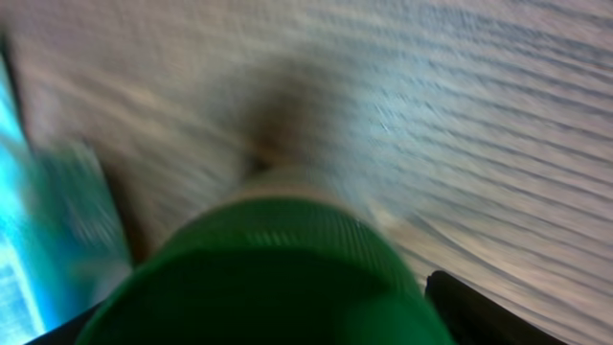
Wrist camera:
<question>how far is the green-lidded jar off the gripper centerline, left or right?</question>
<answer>5 mm to the left.</answer>
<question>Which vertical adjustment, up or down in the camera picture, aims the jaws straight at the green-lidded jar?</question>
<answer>Up.</answer>
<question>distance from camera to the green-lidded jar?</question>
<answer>Approx. 65 mm.</answer>
